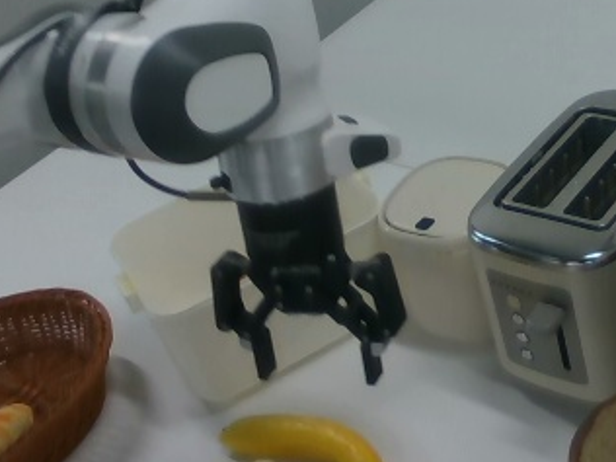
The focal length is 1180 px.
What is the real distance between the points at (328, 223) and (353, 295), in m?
0.076
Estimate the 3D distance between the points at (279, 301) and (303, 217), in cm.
9.0
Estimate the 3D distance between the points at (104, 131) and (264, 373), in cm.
27.5
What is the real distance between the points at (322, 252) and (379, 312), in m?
0.063
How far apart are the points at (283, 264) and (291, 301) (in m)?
0.054
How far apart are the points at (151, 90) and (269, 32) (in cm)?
10.1
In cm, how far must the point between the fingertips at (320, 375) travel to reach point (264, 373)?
4.5
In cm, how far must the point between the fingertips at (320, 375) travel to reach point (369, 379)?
4.8
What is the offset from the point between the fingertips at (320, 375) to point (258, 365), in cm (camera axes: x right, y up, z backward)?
-4.9, 0.8, -0.1
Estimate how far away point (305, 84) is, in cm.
81.8
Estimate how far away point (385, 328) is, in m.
0.880
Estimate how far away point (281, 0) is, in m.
0.789
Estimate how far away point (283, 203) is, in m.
0.864
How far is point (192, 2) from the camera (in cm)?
75.4
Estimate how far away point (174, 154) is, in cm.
74.2
